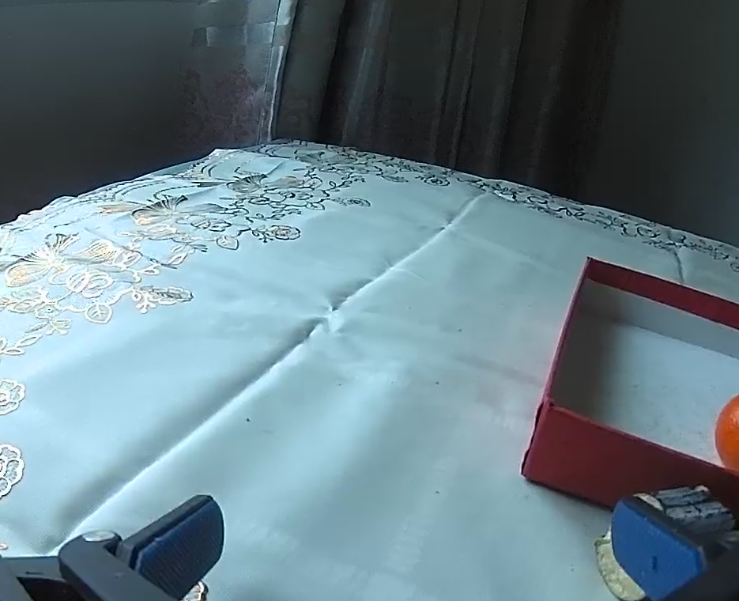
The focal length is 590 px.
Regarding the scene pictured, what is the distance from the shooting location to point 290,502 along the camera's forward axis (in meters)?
0.185

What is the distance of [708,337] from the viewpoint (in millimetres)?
325

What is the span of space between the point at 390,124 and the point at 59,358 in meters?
0.704

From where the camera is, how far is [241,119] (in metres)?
0.763

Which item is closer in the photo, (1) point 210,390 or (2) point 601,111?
(1) point 210,390

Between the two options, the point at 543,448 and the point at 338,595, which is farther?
the point at 543,448

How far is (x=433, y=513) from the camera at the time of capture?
0.614ft

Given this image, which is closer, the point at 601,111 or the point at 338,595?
the point at 338,595

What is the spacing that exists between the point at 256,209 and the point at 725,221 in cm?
106.3

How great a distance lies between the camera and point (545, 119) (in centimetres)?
120.0

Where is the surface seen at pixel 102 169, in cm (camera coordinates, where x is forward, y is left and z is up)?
(78.8, 39.2, 19.7)

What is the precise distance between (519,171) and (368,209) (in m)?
0.812

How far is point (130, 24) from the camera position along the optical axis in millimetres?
733

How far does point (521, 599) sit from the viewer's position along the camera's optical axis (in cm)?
15.6

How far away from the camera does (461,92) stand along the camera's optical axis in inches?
36.85

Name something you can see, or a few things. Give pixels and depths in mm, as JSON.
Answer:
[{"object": "bench", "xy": [356, 410], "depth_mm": 235}, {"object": "tablecloth", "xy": [309, 410], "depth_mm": 232}, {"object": "red box", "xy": [593, 442], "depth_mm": 188}]

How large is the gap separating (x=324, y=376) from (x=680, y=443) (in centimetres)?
16.4

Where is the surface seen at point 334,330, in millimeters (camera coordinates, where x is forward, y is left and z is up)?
(295, 17, -15)
